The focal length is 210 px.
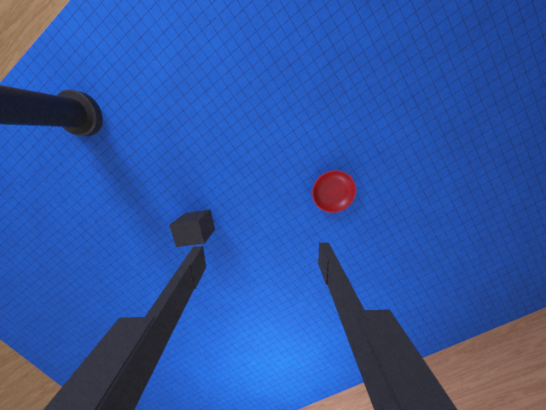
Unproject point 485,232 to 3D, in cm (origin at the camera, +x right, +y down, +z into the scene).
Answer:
(50.0, 6.5, 49.9)

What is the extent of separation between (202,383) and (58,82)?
901 millimetres

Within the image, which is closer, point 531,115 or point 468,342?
point 531,115

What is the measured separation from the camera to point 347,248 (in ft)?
1.727

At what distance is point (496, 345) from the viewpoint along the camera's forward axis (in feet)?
1.797

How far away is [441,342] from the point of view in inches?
23.54

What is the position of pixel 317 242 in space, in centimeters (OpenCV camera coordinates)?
(11.1, 9.2, 52.5)

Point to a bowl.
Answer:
(333, 191)

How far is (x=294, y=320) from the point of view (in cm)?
59.8

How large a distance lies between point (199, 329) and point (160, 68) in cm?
66.9

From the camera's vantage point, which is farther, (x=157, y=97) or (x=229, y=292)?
(x=229, y=292)

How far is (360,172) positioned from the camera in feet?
1.544

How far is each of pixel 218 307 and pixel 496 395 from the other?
68.6cm

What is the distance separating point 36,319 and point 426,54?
1208 mm

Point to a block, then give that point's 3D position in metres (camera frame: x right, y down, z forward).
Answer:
(193, 228), at (-0.167, 0.049, 0.444)

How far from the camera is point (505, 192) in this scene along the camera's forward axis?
0.470 metres

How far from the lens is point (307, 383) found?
2.192 feet

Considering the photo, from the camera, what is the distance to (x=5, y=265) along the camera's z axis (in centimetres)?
58.5
